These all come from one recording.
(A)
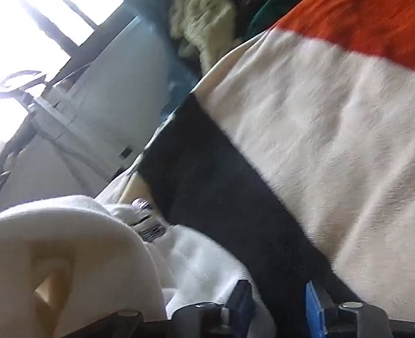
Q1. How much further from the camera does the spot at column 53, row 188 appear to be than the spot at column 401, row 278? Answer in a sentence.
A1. Compared with the spot at column 401, row 278, the spot at column 53, row 188 is farther from the lens by 140 centimetres.

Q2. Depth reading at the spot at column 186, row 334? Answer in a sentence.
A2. The spot at column 186, row 334 has a depth from the camera of 8 centimetres.

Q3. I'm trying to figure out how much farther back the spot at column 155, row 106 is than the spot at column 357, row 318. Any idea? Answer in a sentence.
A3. The extra depth of the spot at column 155, row 106 over the spot at column 357, row 318 is 138 centimetres.

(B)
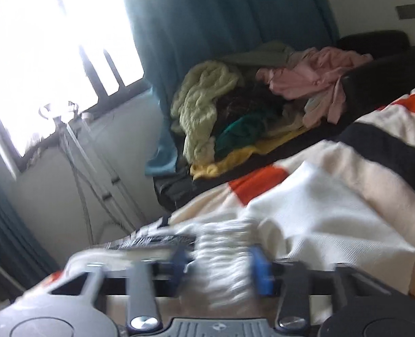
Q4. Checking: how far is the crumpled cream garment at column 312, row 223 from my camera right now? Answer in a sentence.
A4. Seen from the camera, the crumpled cream garment at column 312, row 223 lies at a depth of 21 centimetres.

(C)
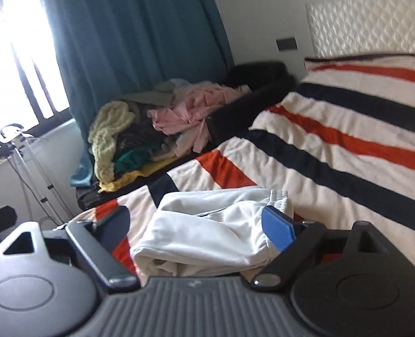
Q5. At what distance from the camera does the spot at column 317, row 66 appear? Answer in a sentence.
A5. The spot at column 317, row 66 sits 109 centimetres from the camera.

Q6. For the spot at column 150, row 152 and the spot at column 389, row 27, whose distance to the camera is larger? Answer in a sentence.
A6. Comparing how far the spot at column 150, row 152 and the spot at column 389, row 27 are from the camera, the farther is the spot at column 150, row 152.

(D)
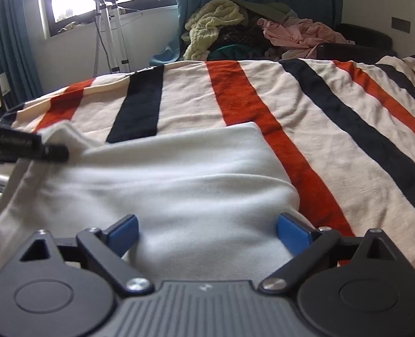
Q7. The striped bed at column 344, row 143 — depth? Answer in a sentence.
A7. The striped bed at column 344, row 143 is at a depth of 32 centimetres.

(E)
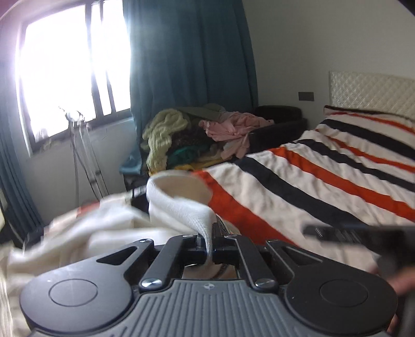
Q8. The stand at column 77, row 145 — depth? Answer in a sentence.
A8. Seen from the camera, the stand at column 77, row 145 lies at a depth of 124 centimetres.

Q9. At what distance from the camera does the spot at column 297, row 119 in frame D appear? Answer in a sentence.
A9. The photo places the spot at column 297, row 119 in frame D at a depth of 39 centimetres.

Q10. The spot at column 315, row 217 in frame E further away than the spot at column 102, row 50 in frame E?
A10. no

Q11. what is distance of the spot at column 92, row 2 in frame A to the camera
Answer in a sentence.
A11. The camera's distance to the spot at column 92, row 2 in frame A comes out to 146 centimetres.

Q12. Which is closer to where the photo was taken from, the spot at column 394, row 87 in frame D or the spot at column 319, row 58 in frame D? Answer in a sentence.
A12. Between the spot at column 394, row 87 in frame D and the spot at column 319, row 58 in frame D, the one more in the foreground is the spot at column 394, row 87 in frame D.

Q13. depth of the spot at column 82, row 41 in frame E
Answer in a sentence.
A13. As far as I can tell, the spot at column 82, row 41 in frame E is 119 centimetres from the camera.

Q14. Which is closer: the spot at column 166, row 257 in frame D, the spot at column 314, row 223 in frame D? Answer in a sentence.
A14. Checking the spot at column 166, row 257 in frame D against the spot at column 314, row 223 in frame D, the one with less depth is the spot at column 166, row 257 in frame D.

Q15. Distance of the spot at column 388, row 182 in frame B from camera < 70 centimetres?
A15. yes

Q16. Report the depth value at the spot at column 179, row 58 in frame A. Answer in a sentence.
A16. The spot at column 179, row 58 in frame A lies at roughly 132 centimetres from the camera.

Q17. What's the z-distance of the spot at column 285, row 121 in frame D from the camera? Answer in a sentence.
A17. The camera's distance to the spot at column 285, row 121 in frame D comes out to 38 centimetres.

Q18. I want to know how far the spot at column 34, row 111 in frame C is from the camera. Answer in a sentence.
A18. In camera coordinates, the spot at column 34, row 111 in frame C has a depth of 162 centimetres.

